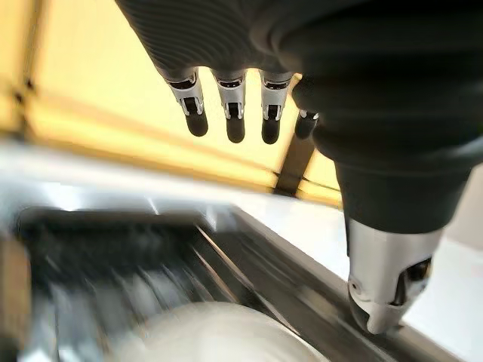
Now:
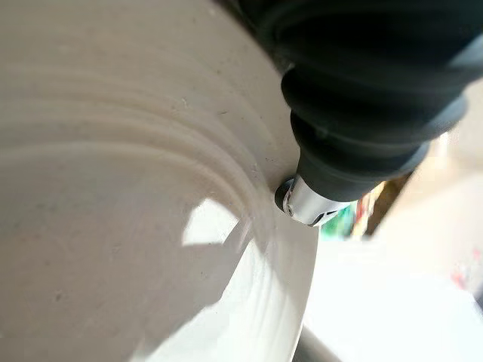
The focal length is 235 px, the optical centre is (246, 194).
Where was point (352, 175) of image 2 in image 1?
on the gripper
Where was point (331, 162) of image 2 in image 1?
on the gripper
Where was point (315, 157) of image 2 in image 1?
on the gripper
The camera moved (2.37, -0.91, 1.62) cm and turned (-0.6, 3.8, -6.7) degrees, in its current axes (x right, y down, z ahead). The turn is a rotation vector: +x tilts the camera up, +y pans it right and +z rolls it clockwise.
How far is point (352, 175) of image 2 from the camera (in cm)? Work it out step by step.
In image 1: it moves with the camera, so can't triangulate
Estimated depth ≈ 7.2 cm
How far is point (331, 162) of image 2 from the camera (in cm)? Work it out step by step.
In image 1: it moves with the camera, so can't triangulate
Estimated depth ≈ 7.3 cm
